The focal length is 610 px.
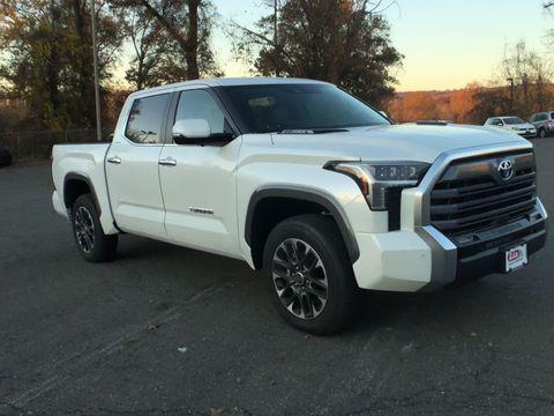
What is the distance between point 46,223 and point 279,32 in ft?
97.0

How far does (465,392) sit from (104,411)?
2.02 m

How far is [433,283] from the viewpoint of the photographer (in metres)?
3.66

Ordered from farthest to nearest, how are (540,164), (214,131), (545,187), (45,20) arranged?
(45,20)
(540,164)
(545,187)
(214,131)

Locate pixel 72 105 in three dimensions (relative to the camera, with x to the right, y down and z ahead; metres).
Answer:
(-12.15, -6.07, 36.48)

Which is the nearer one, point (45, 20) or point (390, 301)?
point (390, 301)

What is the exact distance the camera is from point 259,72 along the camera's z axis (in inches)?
1496

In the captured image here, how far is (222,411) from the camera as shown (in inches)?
131

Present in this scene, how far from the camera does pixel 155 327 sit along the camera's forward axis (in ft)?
15.4

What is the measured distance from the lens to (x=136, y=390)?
12.0 feet

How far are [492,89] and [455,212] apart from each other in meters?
55.6

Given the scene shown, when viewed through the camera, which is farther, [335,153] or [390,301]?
[390,301]

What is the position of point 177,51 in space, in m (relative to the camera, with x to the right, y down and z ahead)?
(-6.39, -10.02, 39.13)

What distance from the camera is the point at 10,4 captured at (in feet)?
115

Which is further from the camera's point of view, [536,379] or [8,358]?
[8,358]

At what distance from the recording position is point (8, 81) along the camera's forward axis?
35235mm

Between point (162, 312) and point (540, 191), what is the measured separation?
8.65 meters

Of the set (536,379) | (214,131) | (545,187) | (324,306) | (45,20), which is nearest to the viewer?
(536,379)

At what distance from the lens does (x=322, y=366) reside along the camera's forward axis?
12.5 feet

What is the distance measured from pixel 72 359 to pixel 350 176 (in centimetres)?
224

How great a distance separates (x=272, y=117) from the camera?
4.95 meters

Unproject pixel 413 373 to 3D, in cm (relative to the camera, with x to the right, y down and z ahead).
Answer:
(82, 100, 363)

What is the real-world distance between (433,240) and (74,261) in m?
4.79
